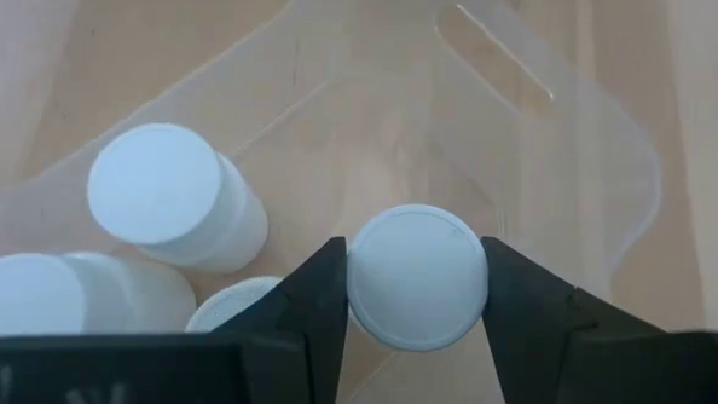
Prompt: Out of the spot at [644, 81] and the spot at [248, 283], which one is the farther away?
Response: the spot at [644, 81]

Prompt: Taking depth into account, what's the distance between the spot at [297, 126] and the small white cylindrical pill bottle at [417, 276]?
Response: 12.3 centimeters

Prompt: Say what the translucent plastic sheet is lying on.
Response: A wooden surface

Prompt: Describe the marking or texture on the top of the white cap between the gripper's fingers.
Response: It is plain and smooth-looking, with a thin raised rim around the edge.

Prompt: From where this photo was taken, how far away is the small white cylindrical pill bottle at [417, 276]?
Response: 9.7 centimeters

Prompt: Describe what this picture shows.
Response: A black gripper holds a white round-capped container above a translucent sheet on a wooden surface, with more white containers to the left.

